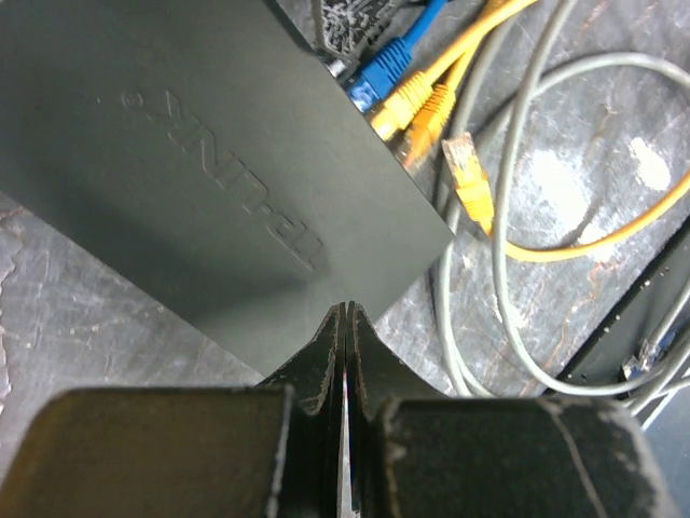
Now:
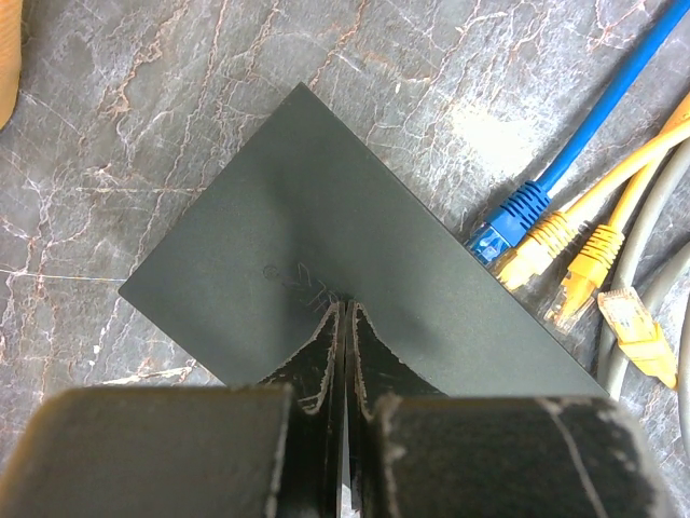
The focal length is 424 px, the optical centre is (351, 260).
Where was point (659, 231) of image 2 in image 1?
[479, 102]
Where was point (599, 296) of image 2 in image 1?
[443, 142]
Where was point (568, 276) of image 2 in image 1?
[412, 128]
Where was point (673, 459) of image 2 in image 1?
[482, 302]
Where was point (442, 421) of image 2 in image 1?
on the gripper
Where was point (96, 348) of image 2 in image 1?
out of view
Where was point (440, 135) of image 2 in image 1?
out of view
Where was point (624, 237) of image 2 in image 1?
[456, 104]
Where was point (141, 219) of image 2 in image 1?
out of view
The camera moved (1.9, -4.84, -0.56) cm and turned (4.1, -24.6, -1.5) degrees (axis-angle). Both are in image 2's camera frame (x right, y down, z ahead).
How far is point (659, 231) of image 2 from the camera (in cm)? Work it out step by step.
Match in image 1: (479, 102)
Lens distortion: small
Without the rotation = (479, 102) rotated by (-4.1, 24.6, 1.5) degrees = (722, 105)
Shift in y = 105 − 231 = -126 px
Pixels from centre = 105 − 260 = -155 px
Depth = (focal length × move down − pixels from centre × move ahead) / shift = (424 × (-4.84) − (-155) × (-0.56)) / (-126) = (-2052.16 − 86.8) / (-126) = -2138.96 / (-126) = 17.0 cm
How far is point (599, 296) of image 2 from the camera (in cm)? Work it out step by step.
Match in image 1: (443, 142)
Lens distortion: small
Without the rotation = (443, 142) rotated by (-4.1, 24.6, 1.5) degrees = (668, 158)
Shift in y = 158 − 296 = -138 px
Pixels from centre = 158 − 260 = -102 px
Depth = (focal length × move down − pixels from centre × move ahead) / shift = (424 × (-4.84) − (-102) × (-0.56)) / (-138) = (-2052.16 − 57.12) / (-138) = -2109.28 / (-138) = 15.3 cm
